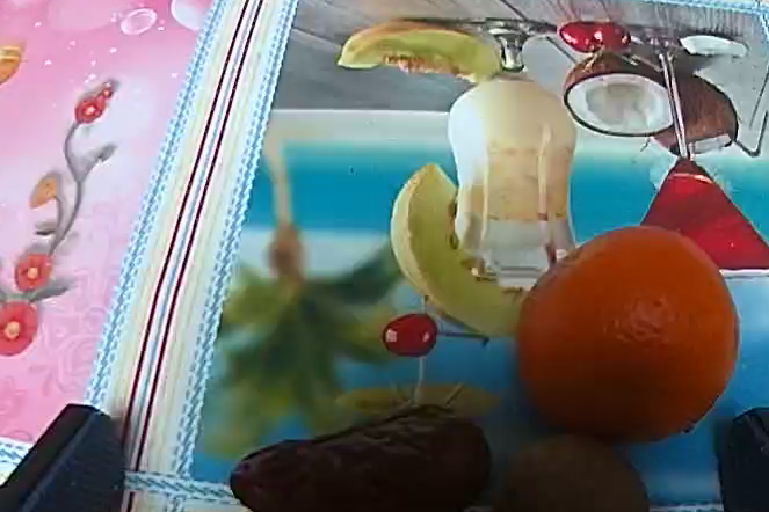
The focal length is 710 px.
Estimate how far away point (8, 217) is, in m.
0.14
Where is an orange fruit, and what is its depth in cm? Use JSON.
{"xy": [630, 328], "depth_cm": 9.2}
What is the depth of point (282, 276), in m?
0.13
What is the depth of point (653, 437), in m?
0.10
